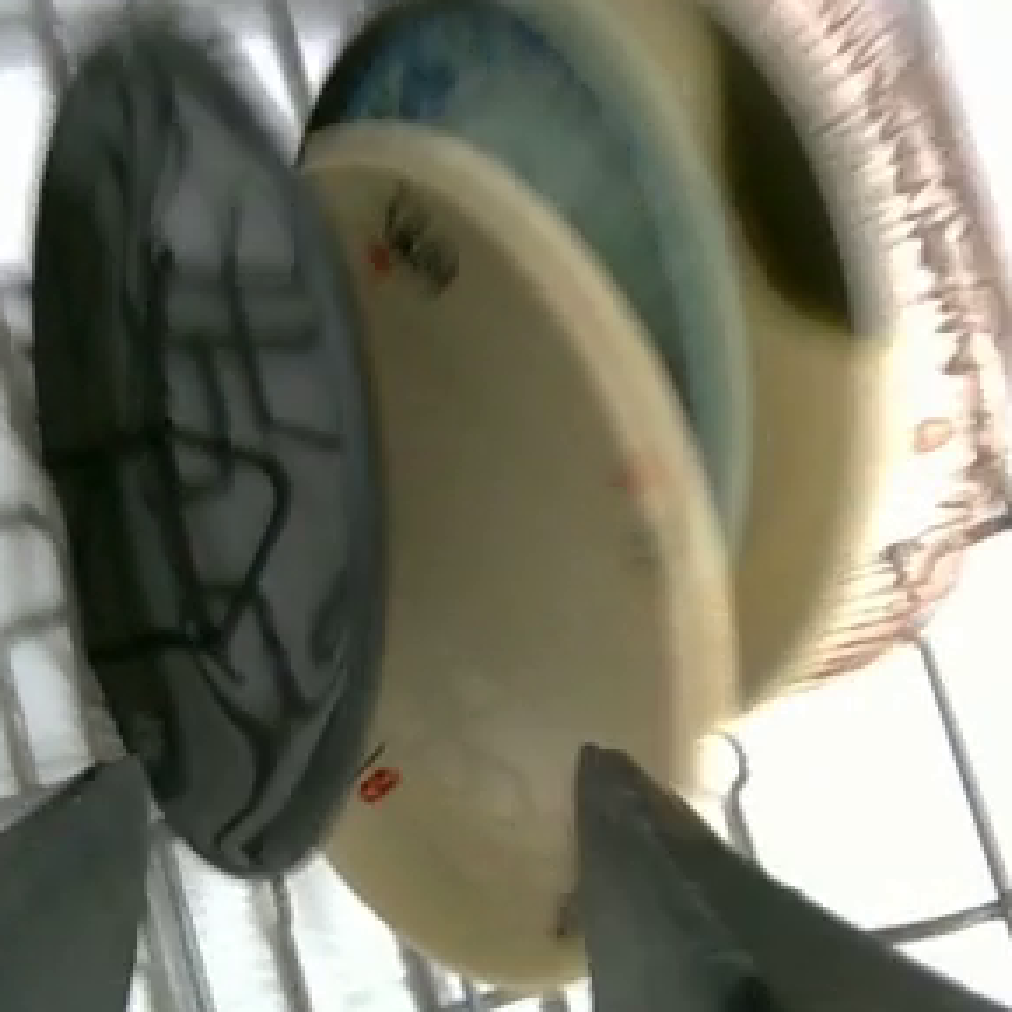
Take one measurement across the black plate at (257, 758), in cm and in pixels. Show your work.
Real size ~ 14.2 cm
Opposite edges: (148, 21), (270, 874)
Apparent size = sqrt((270 - 148)**2 + (874 - 21)**2) = 862 px
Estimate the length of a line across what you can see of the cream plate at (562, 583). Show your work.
Real size ~ 13.4 cm
Opposite edges: (513, 179), (537, 984)
Apparent size = sqrt((537 - 513)**2 + (984 - 179)**2) = 805 px
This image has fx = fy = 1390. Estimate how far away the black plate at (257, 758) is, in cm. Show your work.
Distance = focal length * real size / apparent size = 1390 * 14.2 / 862 = 22.9 cm
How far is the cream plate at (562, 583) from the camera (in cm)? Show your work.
Distance = focal length * real size / apparent size = 1390 * 13.4 / 805 = 23.1 cm
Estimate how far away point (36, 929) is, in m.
0.102
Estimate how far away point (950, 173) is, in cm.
21.6
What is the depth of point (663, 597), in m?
0.197
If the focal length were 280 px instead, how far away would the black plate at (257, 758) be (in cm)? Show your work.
Distance = focal length * real size / apparent size = 280 * 14.2 / 862 = 4.6 cm
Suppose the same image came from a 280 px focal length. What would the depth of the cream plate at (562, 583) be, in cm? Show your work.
Distance = focal length * real size / apparent size = 280 * 13.4 / 805 = 4.7 cm
